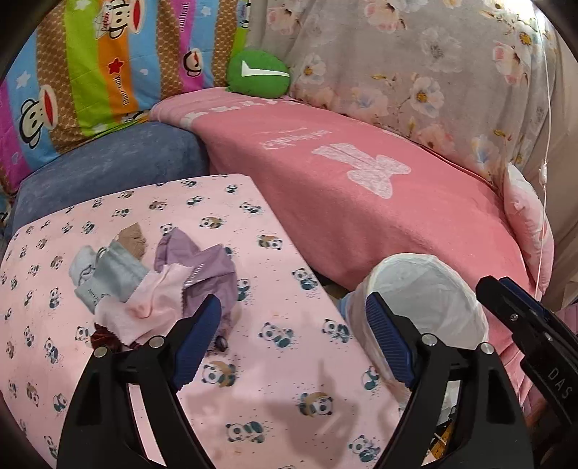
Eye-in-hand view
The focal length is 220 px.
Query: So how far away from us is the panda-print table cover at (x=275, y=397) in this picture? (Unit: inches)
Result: 6.9
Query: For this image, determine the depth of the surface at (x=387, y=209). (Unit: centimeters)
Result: 38.7
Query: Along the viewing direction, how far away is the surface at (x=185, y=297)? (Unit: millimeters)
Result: 187
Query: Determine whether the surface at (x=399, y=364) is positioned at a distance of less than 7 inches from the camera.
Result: Yes
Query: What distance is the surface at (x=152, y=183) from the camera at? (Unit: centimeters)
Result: 56.0
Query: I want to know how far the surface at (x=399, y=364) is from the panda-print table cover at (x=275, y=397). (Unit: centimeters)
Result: 16.0
